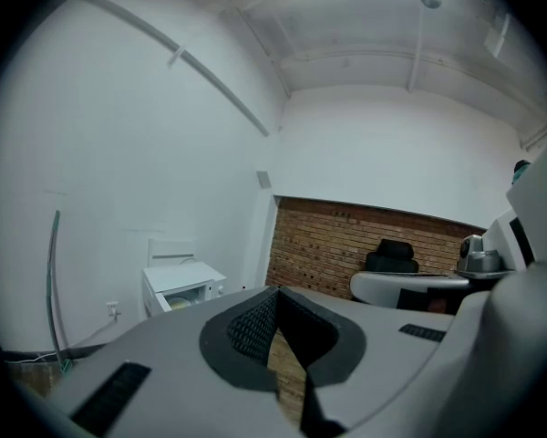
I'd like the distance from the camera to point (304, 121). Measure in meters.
approx. 1.468 m

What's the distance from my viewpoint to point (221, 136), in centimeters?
approx. 101.2 cm

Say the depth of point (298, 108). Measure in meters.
approx. 1.531 m

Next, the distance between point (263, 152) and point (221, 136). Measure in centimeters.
approx. 56.7 cm

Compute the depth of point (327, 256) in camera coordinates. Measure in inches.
approx. 54.6 in

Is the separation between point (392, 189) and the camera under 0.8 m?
no

